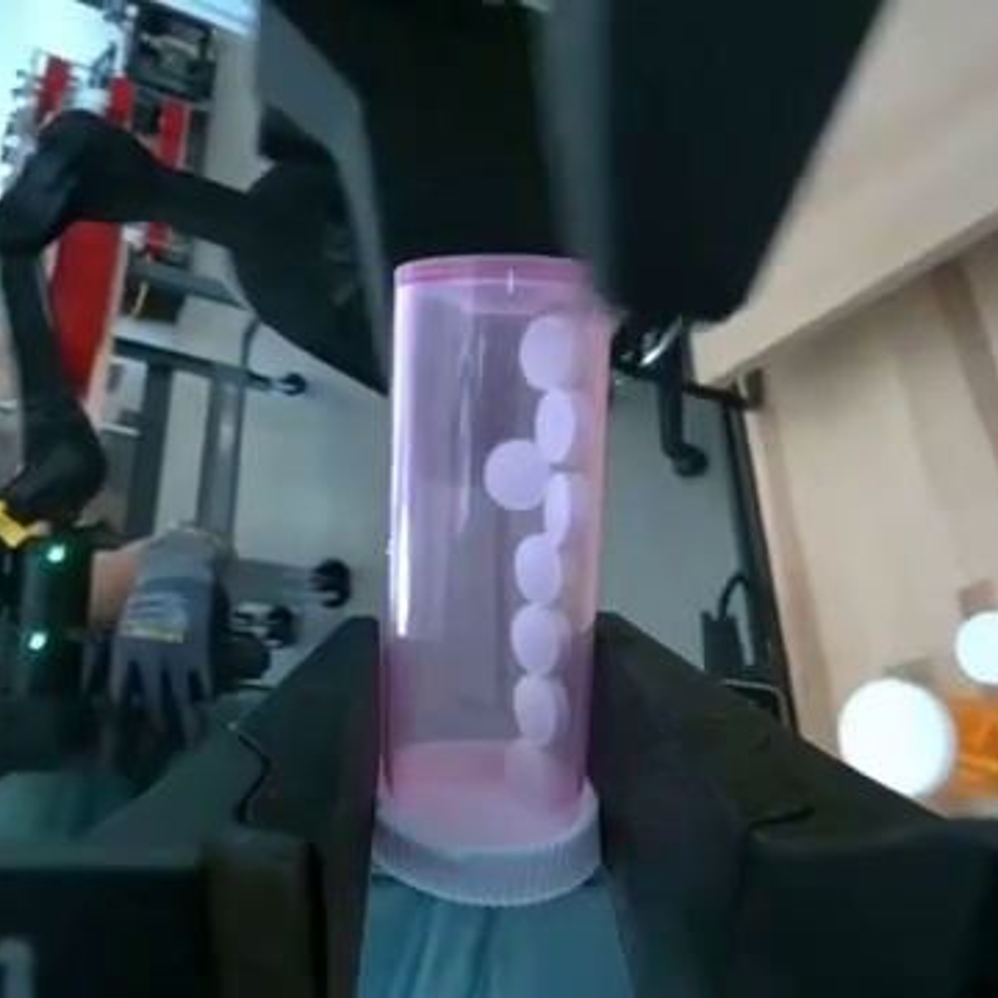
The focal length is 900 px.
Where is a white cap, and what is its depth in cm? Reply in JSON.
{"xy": [899, 730], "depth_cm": 34.5}
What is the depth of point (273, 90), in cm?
14.0
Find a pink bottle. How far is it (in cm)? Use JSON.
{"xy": [486, 841], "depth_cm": 8.6}
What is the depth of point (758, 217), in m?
0.062
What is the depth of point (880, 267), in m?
0.419
